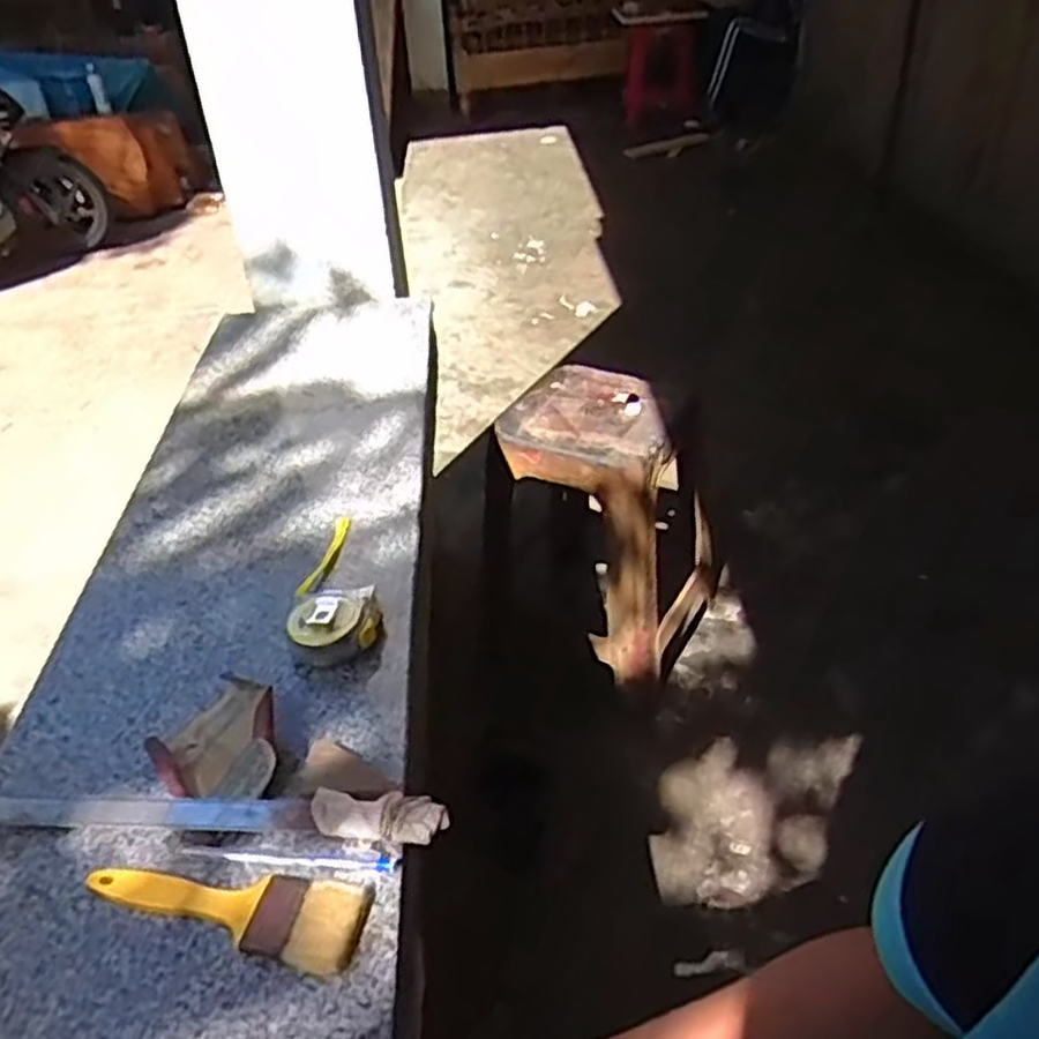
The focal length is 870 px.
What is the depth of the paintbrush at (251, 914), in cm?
53.1
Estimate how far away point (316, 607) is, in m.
0.734
